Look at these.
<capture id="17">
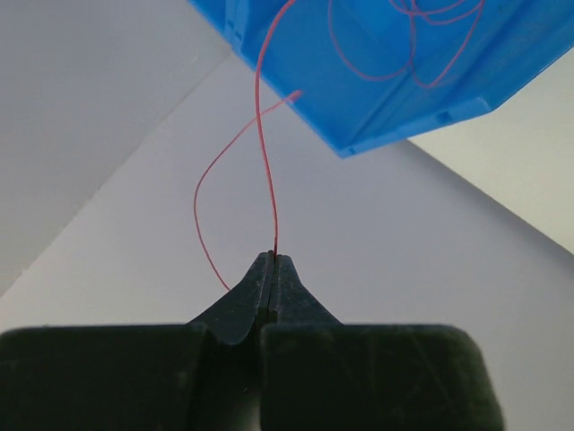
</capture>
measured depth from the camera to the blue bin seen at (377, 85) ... 34.4 centimeters
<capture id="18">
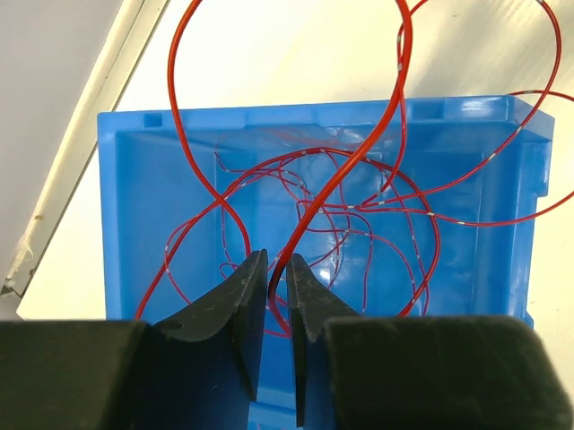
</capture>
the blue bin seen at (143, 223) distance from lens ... 21.8 centimeters
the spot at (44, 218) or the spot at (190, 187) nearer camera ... the spot at (190, 187)
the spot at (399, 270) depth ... 26.1 centimeters
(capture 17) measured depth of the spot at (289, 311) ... 8.3 centimeters
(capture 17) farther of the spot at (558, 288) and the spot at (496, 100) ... the spot at (558, 288)
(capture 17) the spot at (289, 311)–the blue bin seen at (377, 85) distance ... 31.5 centimeters
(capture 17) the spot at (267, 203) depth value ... 49.0 centimeters
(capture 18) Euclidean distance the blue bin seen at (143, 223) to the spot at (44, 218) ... 23.8 centimeters
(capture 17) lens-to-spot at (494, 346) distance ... 41.0 centimeters
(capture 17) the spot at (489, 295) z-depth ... 42.5 centimeters
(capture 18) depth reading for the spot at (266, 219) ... 28.6 centimeters
